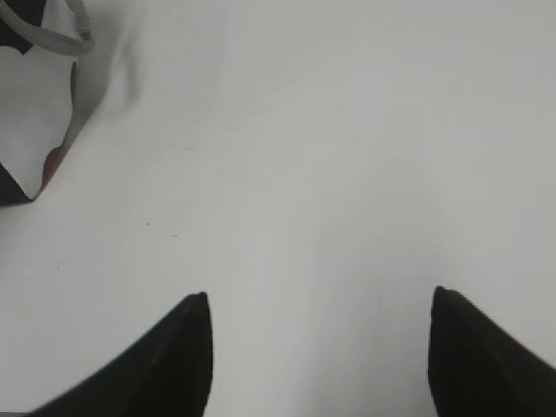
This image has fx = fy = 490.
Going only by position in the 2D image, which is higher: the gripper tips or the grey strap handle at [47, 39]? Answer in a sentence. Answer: In the 2D image, the grey strap handle at [47, 39] appears higher than the gripper tips.
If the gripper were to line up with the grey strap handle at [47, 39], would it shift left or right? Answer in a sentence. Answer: Pretty sure it's left.
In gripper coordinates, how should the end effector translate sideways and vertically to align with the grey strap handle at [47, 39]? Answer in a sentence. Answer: Move 20.4 cm to the left and 4.3 cm up.
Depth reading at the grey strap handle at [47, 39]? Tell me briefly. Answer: 38.5 cm, roughly.
